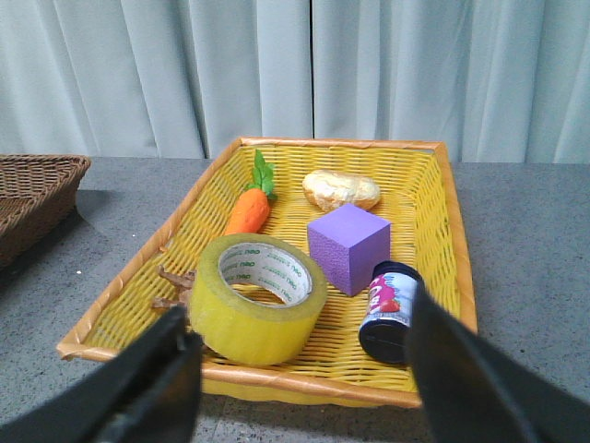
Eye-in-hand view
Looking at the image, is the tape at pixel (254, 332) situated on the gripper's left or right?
left
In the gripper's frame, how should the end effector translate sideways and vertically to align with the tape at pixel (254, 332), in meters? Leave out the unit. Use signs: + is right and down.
[-0.032, 0.131]
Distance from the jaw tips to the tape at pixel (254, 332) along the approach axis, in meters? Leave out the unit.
0.185
